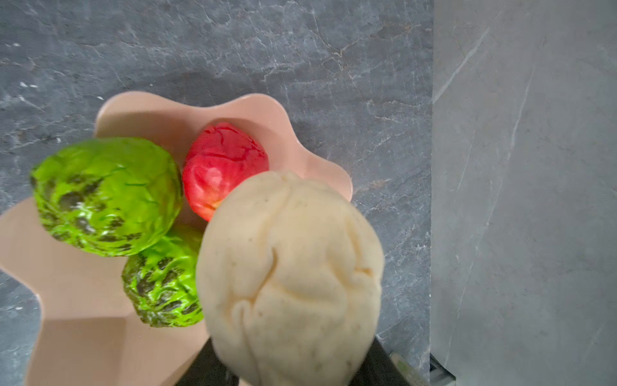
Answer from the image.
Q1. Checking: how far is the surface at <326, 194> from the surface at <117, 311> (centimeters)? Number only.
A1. 20.2

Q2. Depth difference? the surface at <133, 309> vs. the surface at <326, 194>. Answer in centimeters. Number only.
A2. 10.3

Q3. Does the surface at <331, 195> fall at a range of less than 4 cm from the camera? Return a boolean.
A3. false

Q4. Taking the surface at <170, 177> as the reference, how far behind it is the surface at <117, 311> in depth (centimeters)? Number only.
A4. 4.0

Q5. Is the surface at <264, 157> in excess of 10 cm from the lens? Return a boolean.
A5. true

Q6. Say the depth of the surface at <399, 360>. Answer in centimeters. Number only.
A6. 31.1

